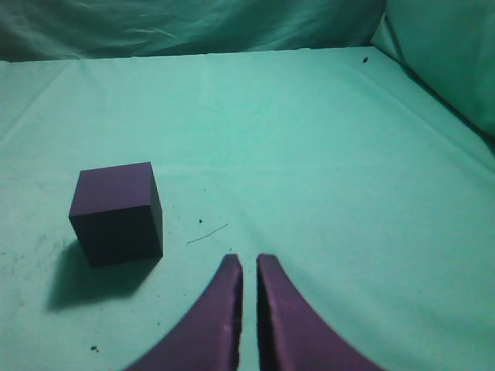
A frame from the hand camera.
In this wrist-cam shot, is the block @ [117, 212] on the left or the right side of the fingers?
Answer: To center on the block @ [117, 212], the arm must translate left.
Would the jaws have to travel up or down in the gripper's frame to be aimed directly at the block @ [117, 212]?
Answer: In the end effector's frame, pointing straight at the block @ [117, 212] requires the gripper to move down.
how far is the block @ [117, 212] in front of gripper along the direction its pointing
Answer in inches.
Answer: To be level with the block @ [117, 212], the gripper must still advance 5.4 in.
